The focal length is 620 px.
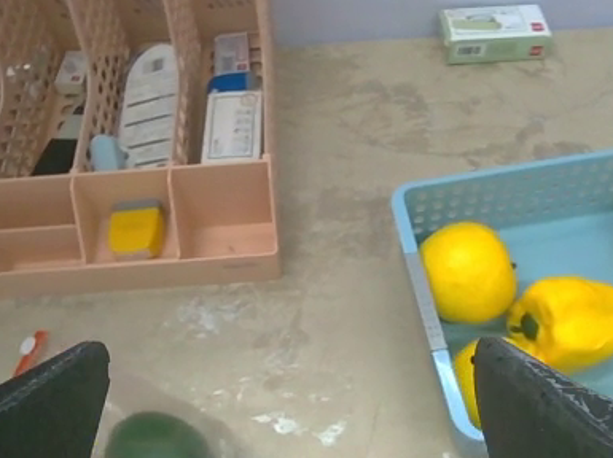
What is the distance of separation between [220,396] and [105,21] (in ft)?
1.291

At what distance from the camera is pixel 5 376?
20.16 inches

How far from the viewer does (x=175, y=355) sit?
0.514 meters

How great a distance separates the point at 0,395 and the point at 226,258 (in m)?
0.411

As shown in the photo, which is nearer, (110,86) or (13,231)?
(13,231)

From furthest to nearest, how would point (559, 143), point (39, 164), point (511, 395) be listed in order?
point (559, 143)
point (39, 164)
point (511, 395)

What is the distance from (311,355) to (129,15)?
42.2cm

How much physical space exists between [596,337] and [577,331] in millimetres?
15

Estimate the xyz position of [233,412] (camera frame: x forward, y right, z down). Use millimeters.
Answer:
(483, -57, 144)

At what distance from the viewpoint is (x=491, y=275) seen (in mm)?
457

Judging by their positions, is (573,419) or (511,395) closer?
(573,419)

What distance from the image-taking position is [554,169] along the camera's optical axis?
50.4 cm

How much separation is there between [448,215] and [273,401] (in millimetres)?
209

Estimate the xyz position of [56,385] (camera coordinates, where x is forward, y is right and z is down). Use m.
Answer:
(0.118, -0.048, 0.030)

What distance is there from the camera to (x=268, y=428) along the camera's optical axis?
0.474m

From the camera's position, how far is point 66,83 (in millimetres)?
677

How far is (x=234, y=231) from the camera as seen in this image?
57.6 centimetres

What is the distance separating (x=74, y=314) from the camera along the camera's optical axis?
54.1 centimetres

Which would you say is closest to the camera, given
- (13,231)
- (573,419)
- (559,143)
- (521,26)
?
(573,419)

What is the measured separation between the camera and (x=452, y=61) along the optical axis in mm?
689

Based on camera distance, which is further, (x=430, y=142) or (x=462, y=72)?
(x=462, y=72)

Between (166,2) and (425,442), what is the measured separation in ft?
1.385

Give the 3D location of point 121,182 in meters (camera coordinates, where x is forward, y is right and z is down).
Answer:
(0.521, -0.153, -0.039)
